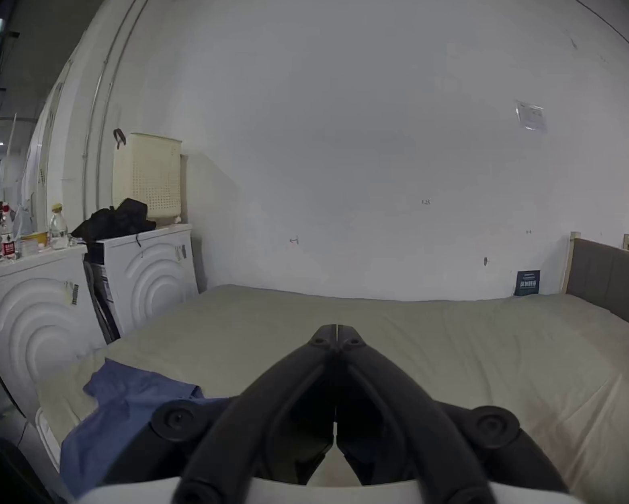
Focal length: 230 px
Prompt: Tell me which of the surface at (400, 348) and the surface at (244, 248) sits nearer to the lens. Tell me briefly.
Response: That would be the surface at (400, 348).

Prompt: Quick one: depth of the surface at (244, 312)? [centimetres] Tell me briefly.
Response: Looks like 92.7 centimetres.

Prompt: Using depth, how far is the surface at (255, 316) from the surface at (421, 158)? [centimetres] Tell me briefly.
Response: About 101.2 centimetres.

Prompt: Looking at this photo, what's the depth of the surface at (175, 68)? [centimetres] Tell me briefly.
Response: Estimated at 113.1 centimetres.

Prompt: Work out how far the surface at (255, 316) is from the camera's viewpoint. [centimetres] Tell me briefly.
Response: Approximately 89.5 centimetres.

